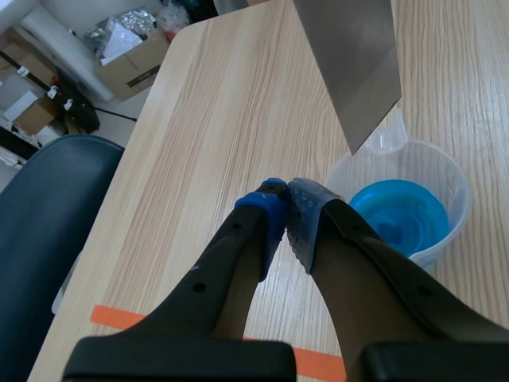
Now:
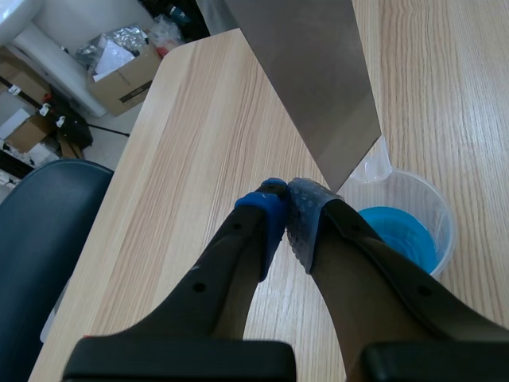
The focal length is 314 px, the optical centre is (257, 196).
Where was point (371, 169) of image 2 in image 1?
[386, 140]
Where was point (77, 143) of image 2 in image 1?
[84, 127]
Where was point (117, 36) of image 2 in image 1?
[125, 19]
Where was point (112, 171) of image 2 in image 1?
[122, 148]
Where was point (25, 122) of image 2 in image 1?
[33, 105]
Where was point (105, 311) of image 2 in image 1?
[116, 282]
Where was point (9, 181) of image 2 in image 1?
[18, 162]
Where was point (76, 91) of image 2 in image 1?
[84, 75]
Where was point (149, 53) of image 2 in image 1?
[157, 37]
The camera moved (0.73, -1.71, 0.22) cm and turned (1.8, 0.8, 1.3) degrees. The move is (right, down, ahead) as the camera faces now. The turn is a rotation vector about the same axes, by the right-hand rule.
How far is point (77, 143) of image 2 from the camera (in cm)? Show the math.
Match in image 1: (84, 127)
Lens distortion: small
With the camera's turn undone = (84, 127) rotated by (-1.8, -0.8, -1.3) degrees = (78, 141)
Disparity in y = 141 − 143 = -2 px, too small to triangulate
Estimated depth ≈ 180.1 cm
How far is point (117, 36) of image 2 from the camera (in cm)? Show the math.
Match in image 1: (125, 19)
Lens distortion: small
With the camera's turn undone = (125, 19) rotated by (-1.8, -0.8, -1.3) degrees = (118, 34)
Disparity in y = 34 − 36 = -2 px, too small to triangulate
Estimated depth ≈ 191.7 cm
